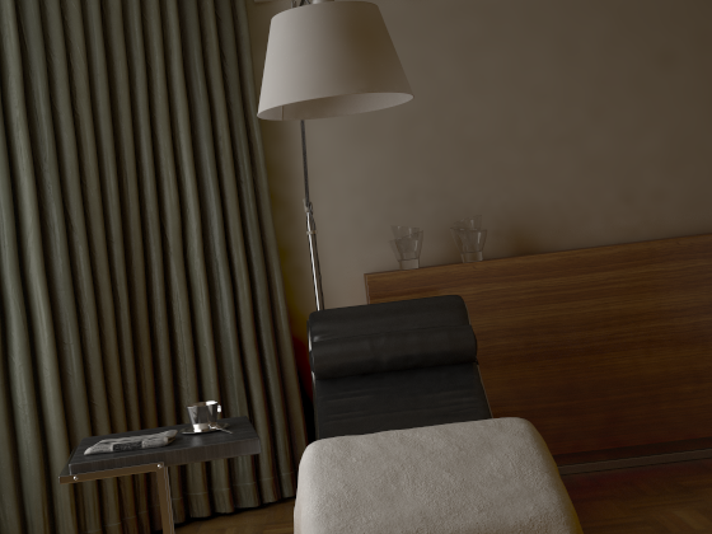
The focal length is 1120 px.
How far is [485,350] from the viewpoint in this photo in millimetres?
4606

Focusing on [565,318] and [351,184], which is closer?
[565,318]

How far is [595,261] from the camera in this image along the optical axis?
461cm

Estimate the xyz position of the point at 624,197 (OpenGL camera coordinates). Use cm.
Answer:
(120, 31, -506)

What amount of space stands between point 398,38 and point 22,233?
197cm

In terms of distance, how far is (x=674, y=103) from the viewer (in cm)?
506

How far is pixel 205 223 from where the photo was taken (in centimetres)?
461

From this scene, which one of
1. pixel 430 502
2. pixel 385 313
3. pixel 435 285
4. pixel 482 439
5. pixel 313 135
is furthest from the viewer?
pixel 313 135

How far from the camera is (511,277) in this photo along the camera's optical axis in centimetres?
460

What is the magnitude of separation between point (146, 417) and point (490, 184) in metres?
1.84

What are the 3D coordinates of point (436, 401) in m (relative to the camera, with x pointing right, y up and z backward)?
(0.27, -0.44, -3.77)

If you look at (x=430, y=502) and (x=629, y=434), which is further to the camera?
(x=629, y=434)

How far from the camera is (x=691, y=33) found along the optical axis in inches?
199

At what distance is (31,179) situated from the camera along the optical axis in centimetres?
395

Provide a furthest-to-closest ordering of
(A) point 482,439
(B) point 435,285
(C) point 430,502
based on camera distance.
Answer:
(B) point 435,285
(A) point 482,439
(C) point 430,502

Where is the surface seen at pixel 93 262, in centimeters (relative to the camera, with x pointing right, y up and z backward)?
(-98, 2, -418)

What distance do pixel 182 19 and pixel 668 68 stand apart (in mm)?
2173

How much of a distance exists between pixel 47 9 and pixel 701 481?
299cm

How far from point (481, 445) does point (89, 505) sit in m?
1.80

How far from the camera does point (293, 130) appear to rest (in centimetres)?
502

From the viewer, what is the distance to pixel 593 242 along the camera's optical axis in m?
5.05

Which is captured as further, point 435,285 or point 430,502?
point 435,285

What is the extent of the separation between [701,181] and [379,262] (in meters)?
1.48
